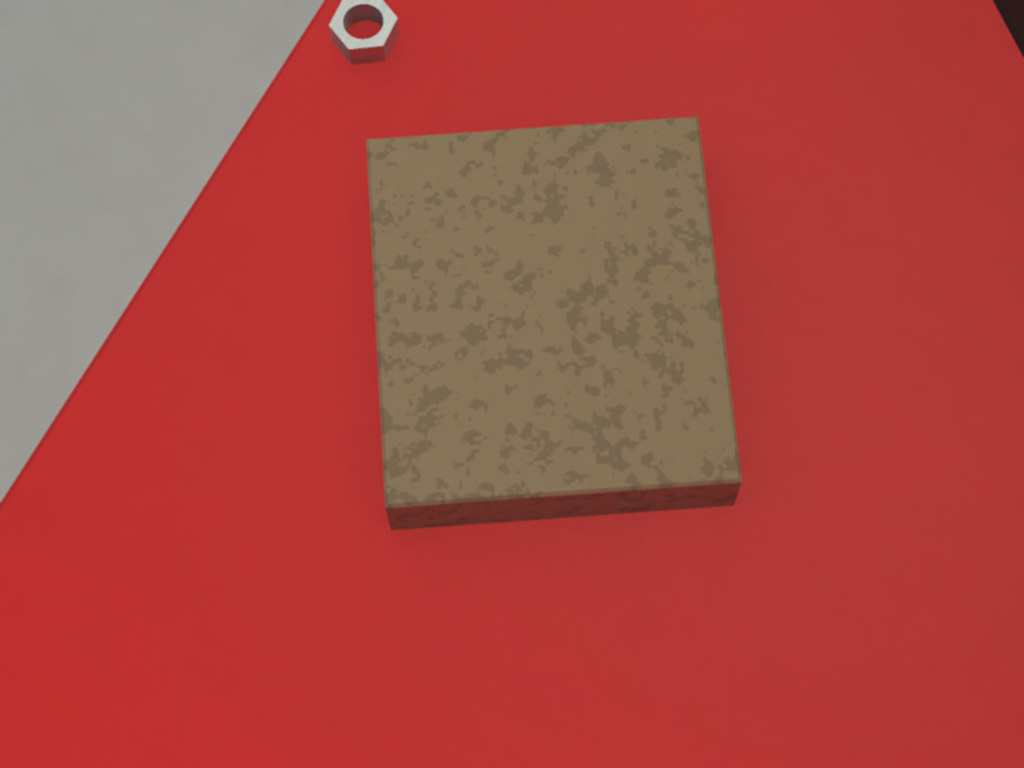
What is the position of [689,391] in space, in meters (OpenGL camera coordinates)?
(0.043, -0.002, -0.461)

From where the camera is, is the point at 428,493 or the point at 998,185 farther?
the point at 998,185

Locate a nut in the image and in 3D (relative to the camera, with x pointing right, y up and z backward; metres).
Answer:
(369, 46), at (-0.038, 0.090, -0.509)

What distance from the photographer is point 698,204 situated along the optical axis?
0.478m

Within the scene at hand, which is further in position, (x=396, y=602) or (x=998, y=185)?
(x=998, y=185)

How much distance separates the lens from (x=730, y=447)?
456 mm

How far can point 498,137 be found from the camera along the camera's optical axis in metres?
0.486

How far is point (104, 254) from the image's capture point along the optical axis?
150.8 centimetres

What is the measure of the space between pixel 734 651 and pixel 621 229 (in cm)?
10.8

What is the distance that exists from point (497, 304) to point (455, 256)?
0.017 meters

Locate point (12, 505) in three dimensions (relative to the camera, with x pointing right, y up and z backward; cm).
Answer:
(-12.4, -3.0, -47.4)

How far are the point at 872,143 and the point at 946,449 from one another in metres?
0.087

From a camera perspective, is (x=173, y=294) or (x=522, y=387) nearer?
(x=522, y=387)

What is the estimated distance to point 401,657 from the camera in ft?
1.509

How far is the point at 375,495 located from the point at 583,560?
5.4 cm

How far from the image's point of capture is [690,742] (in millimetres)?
452

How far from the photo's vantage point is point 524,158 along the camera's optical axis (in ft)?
1.586

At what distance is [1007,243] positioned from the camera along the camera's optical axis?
0.497 m
